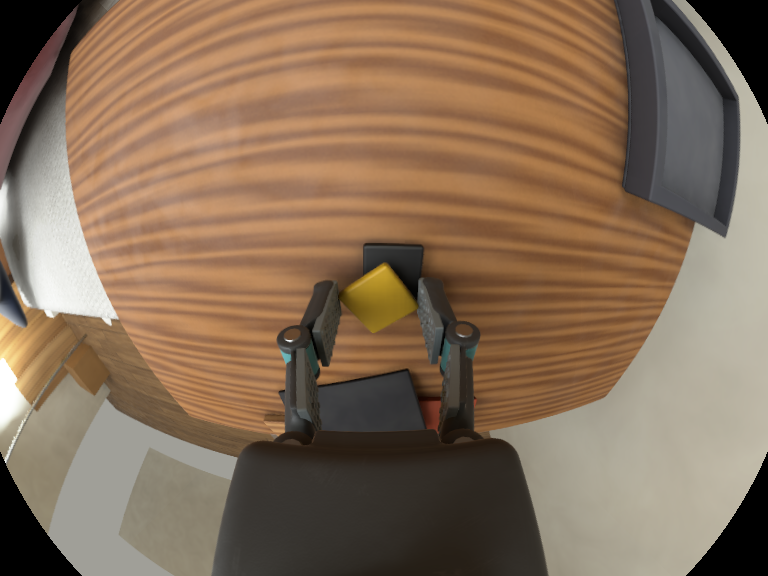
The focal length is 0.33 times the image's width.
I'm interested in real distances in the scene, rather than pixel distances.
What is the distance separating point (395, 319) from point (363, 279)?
0.106ft

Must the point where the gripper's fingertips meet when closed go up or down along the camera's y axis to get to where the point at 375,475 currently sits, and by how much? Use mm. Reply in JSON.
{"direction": "down", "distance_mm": 27}

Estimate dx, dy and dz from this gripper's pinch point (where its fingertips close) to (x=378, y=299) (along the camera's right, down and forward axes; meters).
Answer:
(0.000, -0.006, 0.006)

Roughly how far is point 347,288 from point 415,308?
4.1 centimetres

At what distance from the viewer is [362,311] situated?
0.146 metres

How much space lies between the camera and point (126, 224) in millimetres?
124

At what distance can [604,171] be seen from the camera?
11.3cm

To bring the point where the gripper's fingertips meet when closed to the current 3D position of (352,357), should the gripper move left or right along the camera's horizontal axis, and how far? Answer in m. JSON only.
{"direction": "left", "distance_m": 0.022}

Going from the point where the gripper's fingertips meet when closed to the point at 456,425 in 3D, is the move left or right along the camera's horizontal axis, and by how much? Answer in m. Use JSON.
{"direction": "right", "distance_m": 0.027}

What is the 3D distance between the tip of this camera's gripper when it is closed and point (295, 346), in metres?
0.054

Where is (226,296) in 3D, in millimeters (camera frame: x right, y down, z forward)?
(-117, 6, 162)

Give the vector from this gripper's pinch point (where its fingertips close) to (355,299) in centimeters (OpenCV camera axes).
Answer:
(-1.3, -0.6, 0.6)

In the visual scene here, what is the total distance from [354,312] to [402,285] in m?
0.033

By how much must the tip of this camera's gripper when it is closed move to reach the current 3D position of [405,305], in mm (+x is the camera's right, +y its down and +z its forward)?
(15, -2, 8)

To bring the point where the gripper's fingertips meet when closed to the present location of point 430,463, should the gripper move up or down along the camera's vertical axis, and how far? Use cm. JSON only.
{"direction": "down", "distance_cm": 2.6}

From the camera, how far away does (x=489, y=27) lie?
74mm

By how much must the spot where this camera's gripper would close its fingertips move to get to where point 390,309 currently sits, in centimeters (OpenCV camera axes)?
(0.7, 0.0, 1.0)

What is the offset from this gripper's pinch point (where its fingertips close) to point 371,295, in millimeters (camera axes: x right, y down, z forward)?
(-4, -8, 4)

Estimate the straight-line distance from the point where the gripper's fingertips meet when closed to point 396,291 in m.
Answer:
0.014

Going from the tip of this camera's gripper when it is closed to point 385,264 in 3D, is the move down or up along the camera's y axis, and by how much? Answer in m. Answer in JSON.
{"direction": "up", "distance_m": 0.025}
